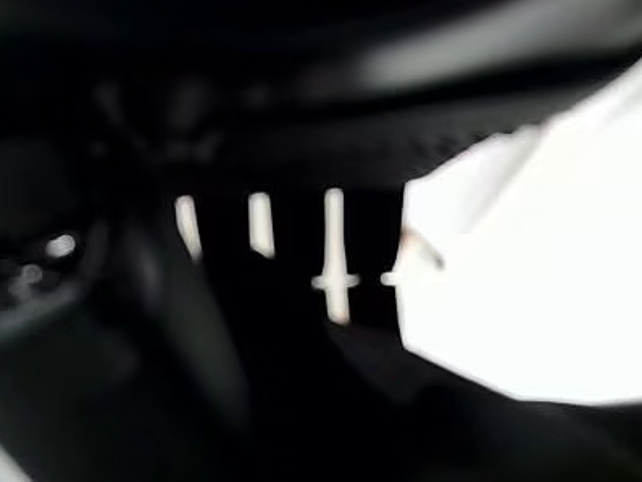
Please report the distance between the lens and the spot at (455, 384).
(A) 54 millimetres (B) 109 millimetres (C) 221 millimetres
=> B
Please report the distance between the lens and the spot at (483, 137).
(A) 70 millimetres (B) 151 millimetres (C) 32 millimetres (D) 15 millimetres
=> A
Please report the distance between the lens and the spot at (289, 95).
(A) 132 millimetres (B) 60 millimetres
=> B
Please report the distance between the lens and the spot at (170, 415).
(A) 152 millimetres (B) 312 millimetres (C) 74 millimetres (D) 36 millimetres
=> C
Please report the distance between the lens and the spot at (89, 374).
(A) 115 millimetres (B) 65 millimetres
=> B
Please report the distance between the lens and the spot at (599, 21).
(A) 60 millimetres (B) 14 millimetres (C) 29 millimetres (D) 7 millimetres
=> A
